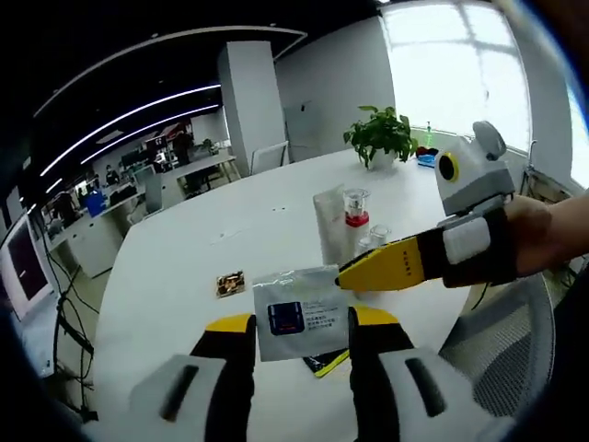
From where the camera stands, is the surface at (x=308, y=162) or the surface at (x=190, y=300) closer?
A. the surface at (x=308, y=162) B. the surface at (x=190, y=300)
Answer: B
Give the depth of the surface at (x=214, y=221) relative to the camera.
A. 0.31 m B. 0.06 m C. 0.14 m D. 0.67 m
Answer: D
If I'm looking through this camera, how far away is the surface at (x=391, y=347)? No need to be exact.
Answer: 0.06 m
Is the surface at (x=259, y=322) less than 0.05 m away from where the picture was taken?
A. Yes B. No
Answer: B
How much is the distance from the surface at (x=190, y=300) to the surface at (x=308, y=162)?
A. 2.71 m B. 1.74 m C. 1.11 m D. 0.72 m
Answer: C
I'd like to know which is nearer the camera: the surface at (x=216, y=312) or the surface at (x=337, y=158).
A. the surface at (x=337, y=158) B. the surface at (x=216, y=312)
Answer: B
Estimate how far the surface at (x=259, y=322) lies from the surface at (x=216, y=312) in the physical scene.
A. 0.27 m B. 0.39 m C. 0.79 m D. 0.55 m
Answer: A
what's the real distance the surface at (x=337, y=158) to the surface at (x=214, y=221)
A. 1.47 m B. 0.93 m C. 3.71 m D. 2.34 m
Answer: B
